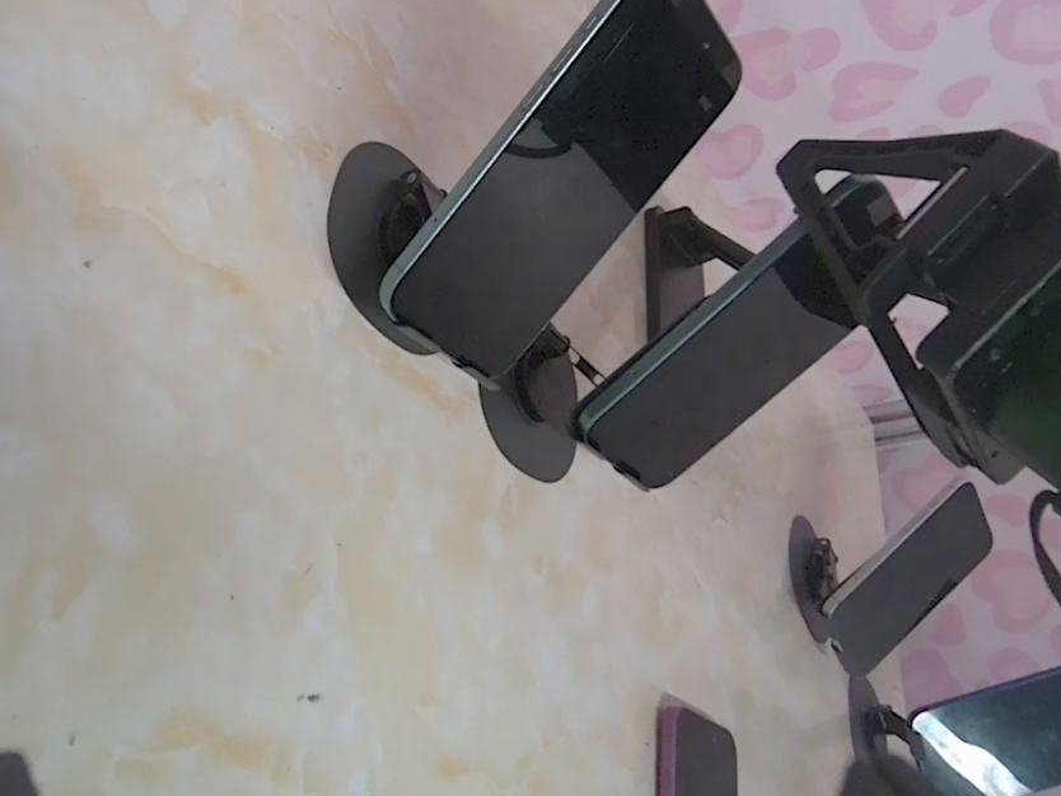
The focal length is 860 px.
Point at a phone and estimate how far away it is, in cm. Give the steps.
Pixel: (634, 90)
Edges: (434, 343), (704, 2)
Apparent span = sqrt((704 - 434)^2 + (343 - 2)^2) = 435 px
Physical span ≈ 14.5 cm
Depth = focal length * physical span / apparent span = 860 * 14.5 / 435 = 28.7 cm
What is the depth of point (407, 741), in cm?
29.7
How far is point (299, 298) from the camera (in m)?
0.308
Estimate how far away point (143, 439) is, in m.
0.247
